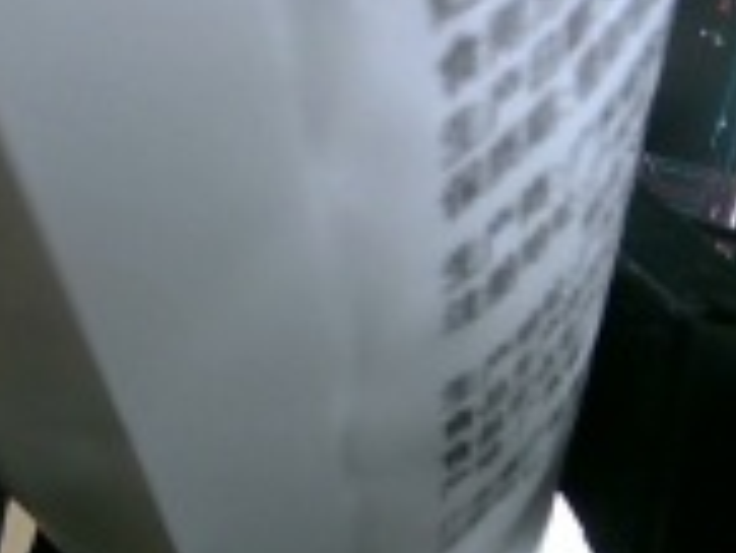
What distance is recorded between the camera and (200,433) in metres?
0.06

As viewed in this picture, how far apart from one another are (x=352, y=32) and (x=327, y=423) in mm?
26

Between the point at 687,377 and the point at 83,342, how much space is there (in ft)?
0.14

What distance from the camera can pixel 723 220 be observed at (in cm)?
134.6

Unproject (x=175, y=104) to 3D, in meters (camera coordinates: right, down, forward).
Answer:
(-0.009, -0.008, 0.049)

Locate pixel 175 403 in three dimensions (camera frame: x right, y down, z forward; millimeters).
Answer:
(-11, 7, 62)

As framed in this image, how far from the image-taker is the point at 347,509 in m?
0.07

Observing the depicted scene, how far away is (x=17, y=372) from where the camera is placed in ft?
0.20

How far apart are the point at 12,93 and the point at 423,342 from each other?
3.0 centimetres

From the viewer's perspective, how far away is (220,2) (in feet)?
0.15

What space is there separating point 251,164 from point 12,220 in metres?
0.01

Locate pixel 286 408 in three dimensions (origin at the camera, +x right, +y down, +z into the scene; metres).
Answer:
(-0.005, 0.008, 0.065)

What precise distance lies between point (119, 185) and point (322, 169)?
0.01 meters

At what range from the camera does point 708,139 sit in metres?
1.32

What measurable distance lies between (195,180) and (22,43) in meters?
0.01

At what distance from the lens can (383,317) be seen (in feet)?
0.21

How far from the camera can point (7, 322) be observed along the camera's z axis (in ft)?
0.19

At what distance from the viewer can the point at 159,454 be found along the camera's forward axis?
0.210ft
